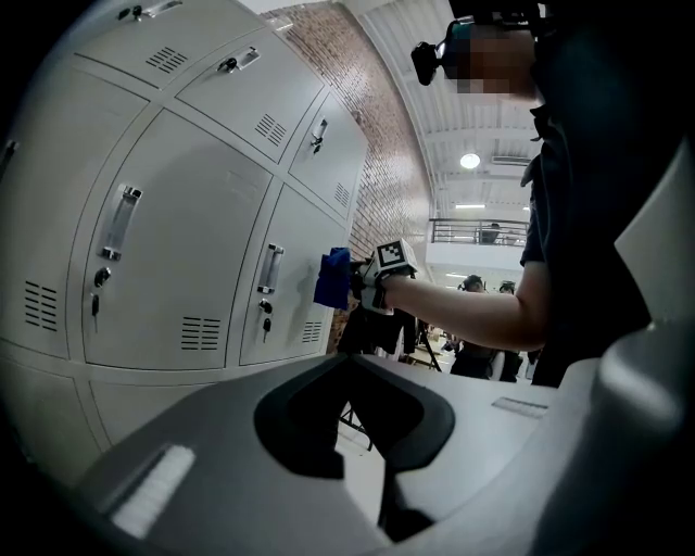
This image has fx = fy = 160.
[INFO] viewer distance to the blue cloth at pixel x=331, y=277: 0.42 meters.
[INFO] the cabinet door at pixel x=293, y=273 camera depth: 0.39 meters.
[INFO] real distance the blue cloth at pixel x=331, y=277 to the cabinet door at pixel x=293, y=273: 0.10 meters.
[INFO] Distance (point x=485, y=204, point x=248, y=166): 6.40 meters.
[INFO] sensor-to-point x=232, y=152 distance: 0.23 meters.
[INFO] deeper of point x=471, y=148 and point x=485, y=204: Point x=485, y=204.
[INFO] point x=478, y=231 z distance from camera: 4.04 meters.
